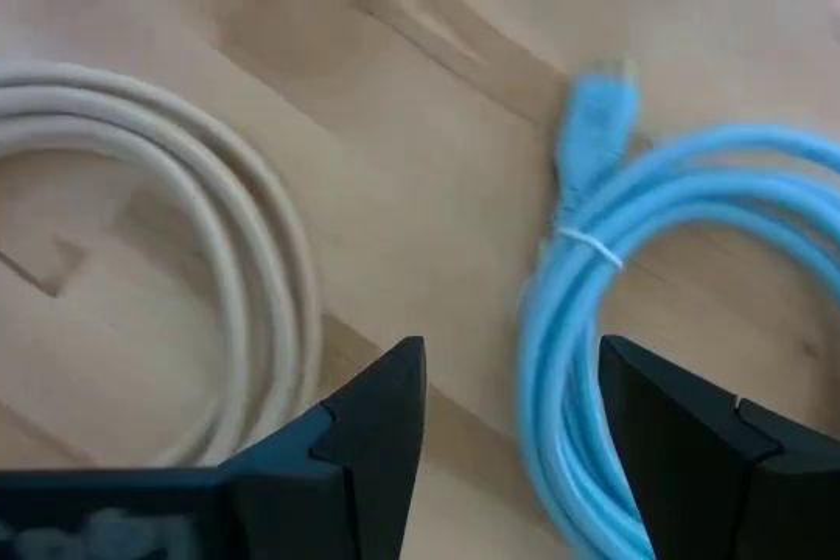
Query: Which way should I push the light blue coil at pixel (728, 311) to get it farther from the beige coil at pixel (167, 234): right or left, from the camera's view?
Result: right
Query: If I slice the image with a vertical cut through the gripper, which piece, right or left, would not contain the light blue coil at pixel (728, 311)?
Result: left
